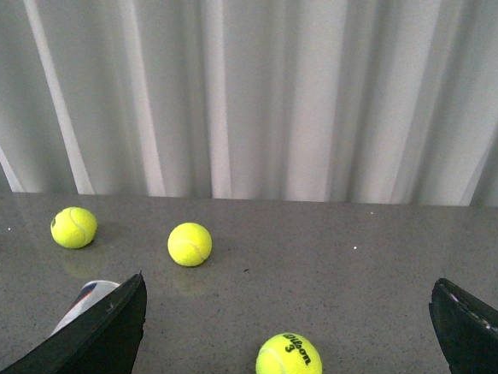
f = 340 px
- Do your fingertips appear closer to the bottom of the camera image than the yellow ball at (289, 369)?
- no
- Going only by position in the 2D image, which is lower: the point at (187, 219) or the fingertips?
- the fingertips
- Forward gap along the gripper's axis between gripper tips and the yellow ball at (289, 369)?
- 0.128 metres
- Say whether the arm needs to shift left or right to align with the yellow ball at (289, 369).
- right
